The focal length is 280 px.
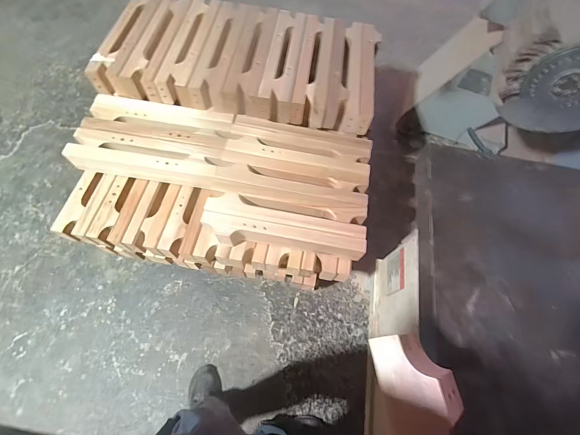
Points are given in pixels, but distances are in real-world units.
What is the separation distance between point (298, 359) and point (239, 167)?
0.828 m

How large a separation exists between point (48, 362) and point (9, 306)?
32.5cm

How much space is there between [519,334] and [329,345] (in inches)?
33.65

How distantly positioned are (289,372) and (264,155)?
0.880 m

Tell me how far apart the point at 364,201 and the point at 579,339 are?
1.911ft

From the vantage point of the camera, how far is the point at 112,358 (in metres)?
1.183

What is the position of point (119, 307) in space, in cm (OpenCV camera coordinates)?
(-75.6, 40.0, 126.3)

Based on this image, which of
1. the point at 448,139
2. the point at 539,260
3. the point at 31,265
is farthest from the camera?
the point at 448,139

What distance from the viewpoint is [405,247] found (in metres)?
0.929

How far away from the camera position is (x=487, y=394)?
440mm

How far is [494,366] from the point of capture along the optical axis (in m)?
0.457

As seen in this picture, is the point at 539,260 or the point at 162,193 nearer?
the point at 539,260

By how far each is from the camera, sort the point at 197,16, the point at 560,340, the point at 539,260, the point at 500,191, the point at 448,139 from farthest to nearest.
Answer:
the point at 448,139 → the point at 197,16 → the point at 500,191 → the point at 539,260 → the point at 560,340

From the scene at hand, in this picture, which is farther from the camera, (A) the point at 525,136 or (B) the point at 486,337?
(A) the point at 525,136

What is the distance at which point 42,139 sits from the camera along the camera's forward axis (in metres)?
1.545

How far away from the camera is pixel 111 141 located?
3.215 feet

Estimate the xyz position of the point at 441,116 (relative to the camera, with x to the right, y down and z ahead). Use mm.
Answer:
(921, -611, 1727)

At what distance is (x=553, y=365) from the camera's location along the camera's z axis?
1.515 ft

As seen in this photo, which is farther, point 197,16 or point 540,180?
point 197,16

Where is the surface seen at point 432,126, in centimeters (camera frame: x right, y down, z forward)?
(89.9, -57.4, 179.0)

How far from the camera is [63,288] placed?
1280 millimetres

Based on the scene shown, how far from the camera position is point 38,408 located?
1092mm

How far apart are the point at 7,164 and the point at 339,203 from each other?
1768 mm
